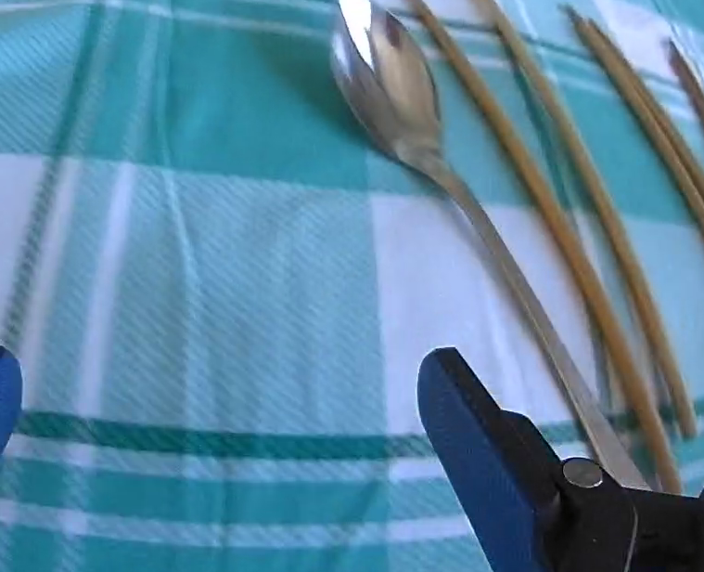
Quick one: depth of pixel (160,118)? (Unit: millimetres)
~166 millimetres
From this vantage point, how far off is pixel (265,222)? (Unit: millimetres)
~163 millimetres
Depth to pixel (236,49), please. (Unit: millimetres)
~189 millimetres
How far is pixel (101,165) from where the picture was taken? (Unit: millimetres)
~153 millimetres
Along the viewing direction, how far away is pixel (233,526)? (Unit: millimetres)
~125 millimetres
What's the range from the camera to pixel (657,279)? (Unit: millimetres)
~205 millimetres
